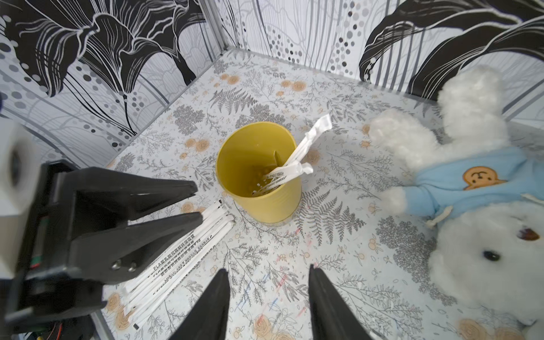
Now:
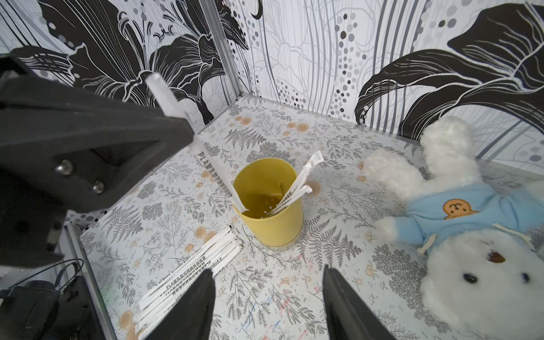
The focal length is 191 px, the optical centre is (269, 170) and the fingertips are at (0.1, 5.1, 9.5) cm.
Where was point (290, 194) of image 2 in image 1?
[288, 166]
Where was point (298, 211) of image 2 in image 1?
[297, 185]
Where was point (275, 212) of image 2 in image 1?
[269, 188]
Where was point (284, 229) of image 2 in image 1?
[279, 206]
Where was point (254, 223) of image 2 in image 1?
[246, 202]
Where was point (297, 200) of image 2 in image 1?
[294, 178]
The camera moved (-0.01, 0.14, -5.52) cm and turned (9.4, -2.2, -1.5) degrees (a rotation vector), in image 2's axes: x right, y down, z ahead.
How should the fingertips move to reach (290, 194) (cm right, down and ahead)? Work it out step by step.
Match in image 1: (288, 166)
Lens distortion: small
Corrected for the turn = (288, 166) rotated by (-9.4, 2.2, 1.5) degrees = (295, 198)
Parallax in x = 295 - 290 = 5 px, too small to triangulate
Estimated depth ≈ 28.3 cm
Right of the camera ≈ 3.2 cm
Down from the camera ≈ 3.3 cm
From the fingertips = (right, down, depth) - fingertips = (3.2, 3.3, 28.3) - (0.1, 5.1, 9.5) = (3.1, -1.8, 18.8) cm
Is that point where the fingertips would close? no
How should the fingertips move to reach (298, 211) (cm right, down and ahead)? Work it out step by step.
Match in image 1: (297, 185)
Lens distortion: small
Corrected for the turn = (297, 185) rotated by (-9.4, 2.2, 1.5) degrees = (305, 218)
Parallax in x = 305 - 298 = 7 px, too small to triangulate
Estimated depth ≈ 31.5 cm
Right of the camera ≈ 4.9 cm
Down from the camera ≈ 6.3 cm
From the fingertips = (right, down, depth) - fingertips = (4.9, 6.3, 31.5) - (0.1, 5.1, 9.5) = (4.8, 1.2, 22.0) cm
Is that point where the fingertips would close? no
